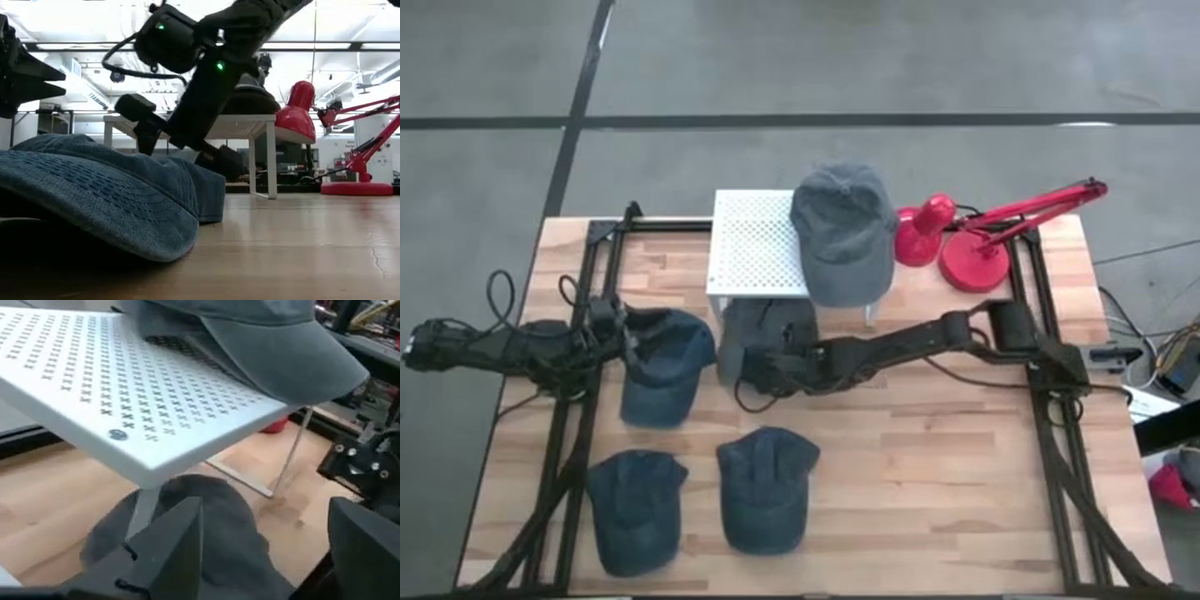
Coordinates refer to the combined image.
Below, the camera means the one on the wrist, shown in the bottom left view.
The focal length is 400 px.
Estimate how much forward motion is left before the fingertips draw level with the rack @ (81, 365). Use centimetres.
15.0 centimetres.
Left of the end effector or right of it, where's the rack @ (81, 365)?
Left.
